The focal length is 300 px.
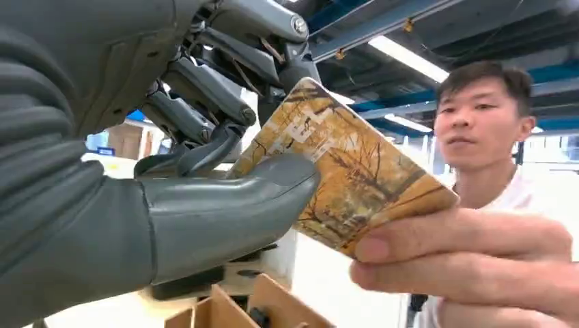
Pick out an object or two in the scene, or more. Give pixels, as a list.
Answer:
- card (342, 180)

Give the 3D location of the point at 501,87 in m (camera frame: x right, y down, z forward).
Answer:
(0.375, -0.151, 0.533)

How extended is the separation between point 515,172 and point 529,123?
9.6 centimetres

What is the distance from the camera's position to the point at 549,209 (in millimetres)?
499

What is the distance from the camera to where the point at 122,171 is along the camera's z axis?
1.274 meters

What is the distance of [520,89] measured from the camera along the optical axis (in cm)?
53.4

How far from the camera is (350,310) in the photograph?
1.242 ft

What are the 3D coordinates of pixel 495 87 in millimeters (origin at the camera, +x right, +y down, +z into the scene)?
(365, -150, 535)

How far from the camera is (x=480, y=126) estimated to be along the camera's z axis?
54.2cm

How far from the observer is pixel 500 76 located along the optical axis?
1.754ft

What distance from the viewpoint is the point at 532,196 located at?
20.85 inches

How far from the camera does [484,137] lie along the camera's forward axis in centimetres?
54.4
